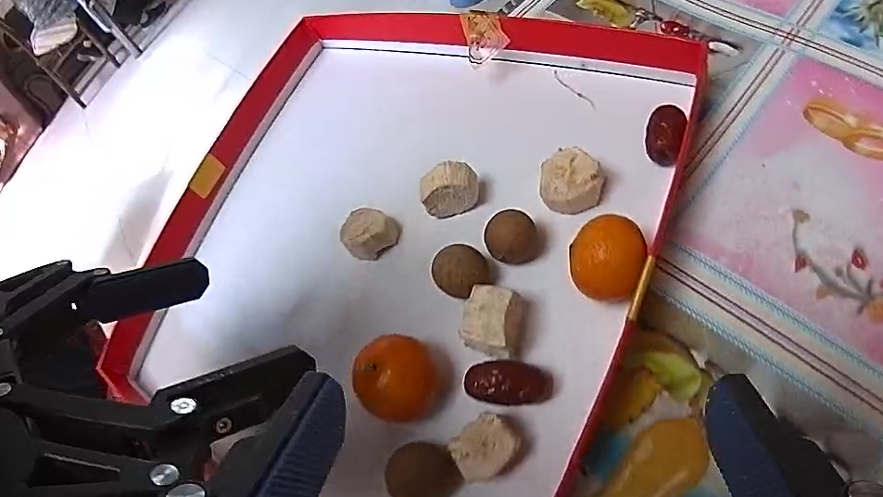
Operator: the spot where the date at (x=504, y=383) is: what camera-relative move (left/right, up/down, forward/back) gets the round brown fruit at (x=514, y=240) there? In inches, please. Round it.
Robot: left 0; down 2; back 1
Operator: Should the orange at (x=607, y=253) be slid right or left to be centred horizontally, assuming the camera doesn't move?
Robot: left
Operator: is the date down or up from the orange at (x=607, y=253) in the frame
Robot: down
Operator: In this gripper camera view, is the orange at (x=607, y=253) narrow enough to fit between fingers that open to 2 inches?
Robot: Yep.
